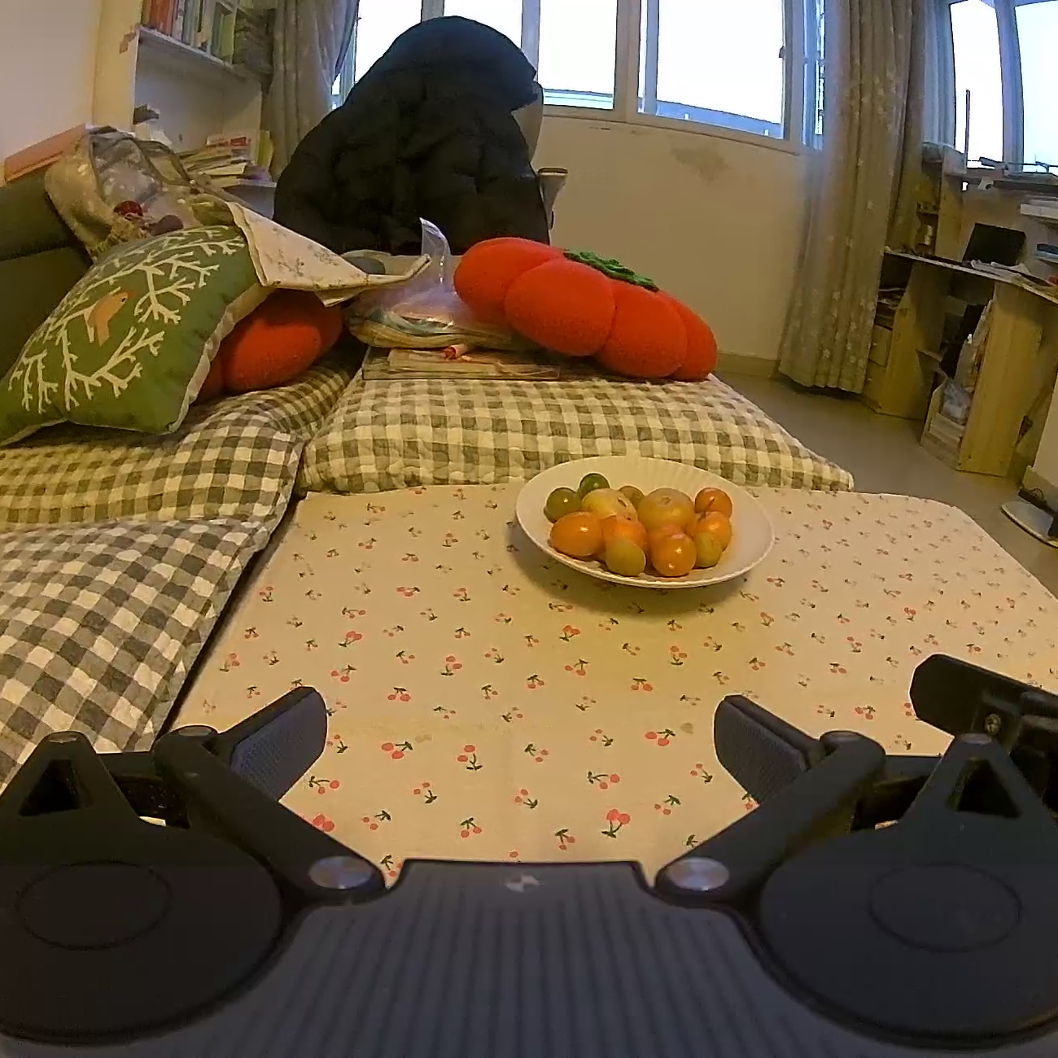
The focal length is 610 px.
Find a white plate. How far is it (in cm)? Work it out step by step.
Pixel: (753, 534)
Opposite edges: (516, 505), (774, 539)
Span in the image = √((774 - 516)² + (539 - 505)²) = 260 px
Real span ≈ 20.8 cm
Depth = focal length · real span / span in the image = 610 · 20.8 / 260 = 48.8 cm
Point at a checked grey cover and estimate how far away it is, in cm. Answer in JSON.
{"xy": [409, 431], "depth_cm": 58.0}
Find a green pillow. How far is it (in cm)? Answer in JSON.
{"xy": [124, 351], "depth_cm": 48.8}
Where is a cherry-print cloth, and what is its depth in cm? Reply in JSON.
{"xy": [518, 706], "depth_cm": 35.6}
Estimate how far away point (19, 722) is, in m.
0.232
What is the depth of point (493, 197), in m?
1.127
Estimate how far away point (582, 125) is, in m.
1.967
